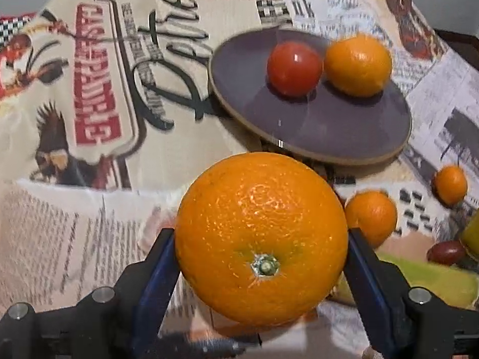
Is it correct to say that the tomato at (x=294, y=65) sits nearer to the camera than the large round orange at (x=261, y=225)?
no
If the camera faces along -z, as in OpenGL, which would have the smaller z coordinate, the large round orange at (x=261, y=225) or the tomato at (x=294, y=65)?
the tomato
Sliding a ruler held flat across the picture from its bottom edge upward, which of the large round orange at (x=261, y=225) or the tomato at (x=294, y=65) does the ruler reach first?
the large round orange
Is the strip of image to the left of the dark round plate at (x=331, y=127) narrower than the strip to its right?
no
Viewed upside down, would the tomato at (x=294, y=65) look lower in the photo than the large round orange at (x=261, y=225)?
yes
